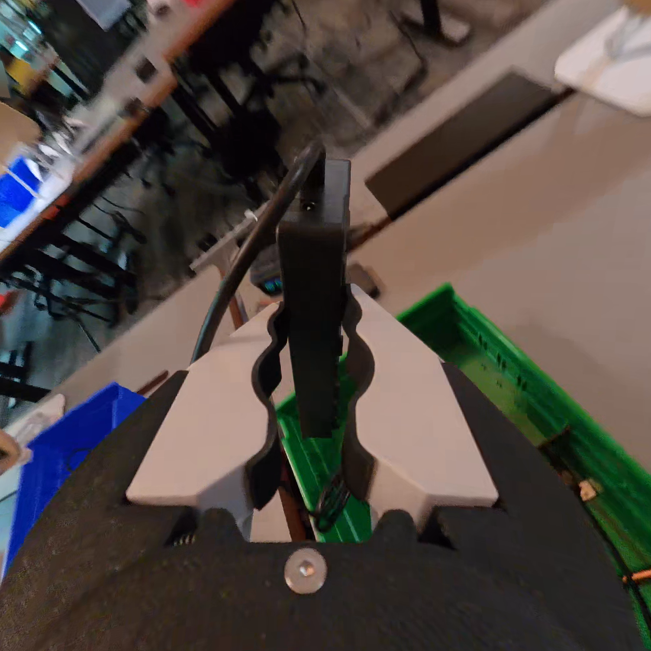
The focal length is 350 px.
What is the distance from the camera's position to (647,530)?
0.248m

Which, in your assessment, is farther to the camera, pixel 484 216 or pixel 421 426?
pixel 484 216

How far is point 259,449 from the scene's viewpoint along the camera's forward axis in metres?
0.071

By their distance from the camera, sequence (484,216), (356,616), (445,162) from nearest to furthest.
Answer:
(356,616)
(484,216)
(445,162)

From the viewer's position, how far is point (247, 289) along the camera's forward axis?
59.5 cm

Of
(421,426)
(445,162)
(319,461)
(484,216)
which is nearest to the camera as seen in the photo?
(421,426)

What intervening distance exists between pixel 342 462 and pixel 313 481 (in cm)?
25.9

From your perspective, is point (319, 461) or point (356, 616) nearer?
point (356, 616)

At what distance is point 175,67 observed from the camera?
1346 millimetres

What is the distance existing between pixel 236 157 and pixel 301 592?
7.277 ft

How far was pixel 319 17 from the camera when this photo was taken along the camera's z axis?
2505mm

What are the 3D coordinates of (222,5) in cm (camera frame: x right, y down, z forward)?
(-35.1, -107.8, 119.4)

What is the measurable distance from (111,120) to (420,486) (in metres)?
1.842

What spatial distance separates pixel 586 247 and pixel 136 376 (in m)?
0.697

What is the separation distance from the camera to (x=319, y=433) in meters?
0.175

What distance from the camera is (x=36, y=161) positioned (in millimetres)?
1545

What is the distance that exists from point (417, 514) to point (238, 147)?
7.226 ft

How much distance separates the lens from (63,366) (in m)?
2.272

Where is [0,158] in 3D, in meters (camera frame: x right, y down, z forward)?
(-1.277, -0.651, 1.334)

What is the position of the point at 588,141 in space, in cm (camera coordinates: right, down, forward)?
(30.5, -21.3, 42.3)

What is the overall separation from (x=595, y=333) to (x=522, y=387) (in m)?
0.108

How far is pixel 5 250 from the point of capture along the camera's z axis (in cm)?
146.8
